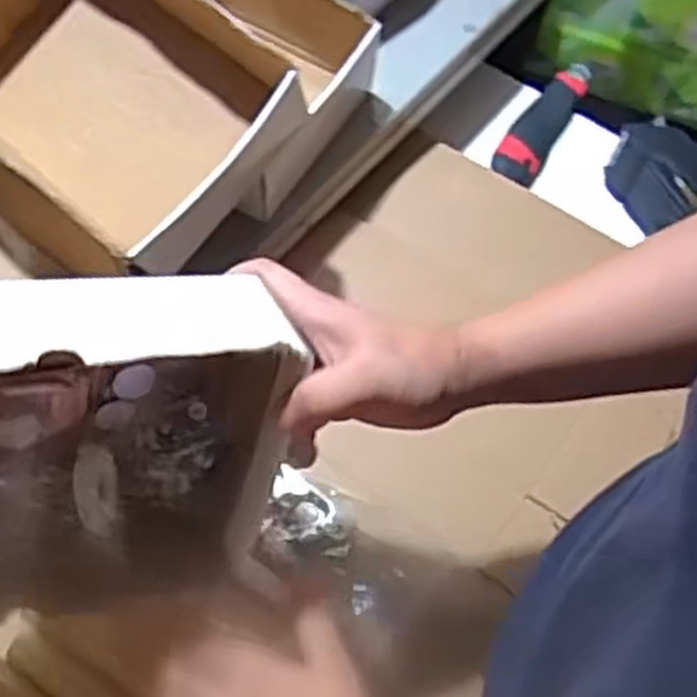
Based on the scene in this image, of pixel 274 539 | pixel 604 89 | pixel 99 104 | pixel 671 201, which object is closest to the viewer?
pixel 274 539

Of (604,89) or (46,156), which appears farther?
(604,89)

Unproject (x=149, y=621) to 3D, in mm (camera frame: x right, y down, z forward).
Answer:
(-108, 147, 488)

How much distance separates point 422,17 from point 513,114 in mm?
146

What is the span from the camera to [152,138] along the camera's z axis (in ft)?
2.034

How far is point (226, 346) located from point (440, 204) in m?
0.384

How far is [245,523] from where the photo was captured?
20.33 inches

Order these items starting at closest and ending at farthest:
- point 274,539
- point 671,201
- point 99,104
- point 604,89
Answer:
point 274,539 → point 99,104 → point 671,201 → point 604,89

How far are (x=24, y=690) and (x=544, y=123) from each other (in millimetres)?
635

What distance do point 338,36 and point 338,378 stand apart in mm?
375

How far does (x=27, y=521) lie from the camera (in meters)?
0.465

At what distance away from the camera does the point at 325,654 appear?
1.612 ft

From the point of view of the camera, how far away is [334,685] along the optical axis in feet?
1.575

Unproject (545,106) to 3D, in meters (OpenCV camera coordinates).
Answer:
(0.173, -0.216, 0.849)

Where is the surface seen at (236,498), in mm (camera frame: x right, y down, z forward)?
(-65, 85, 515)

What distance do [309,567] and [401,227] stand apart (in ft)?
0.928

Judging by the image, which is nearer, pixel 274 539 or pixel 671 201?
pixel 274 539

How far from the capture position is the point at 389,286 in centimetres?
70.1

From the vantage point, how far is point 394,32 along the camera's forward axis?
78.0 centimetres

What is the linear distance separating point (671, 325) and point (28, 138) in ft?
1.439

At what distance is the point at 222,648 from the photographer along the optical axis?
483 mm

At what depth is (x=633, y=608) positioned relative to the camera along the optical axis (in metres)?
0.308
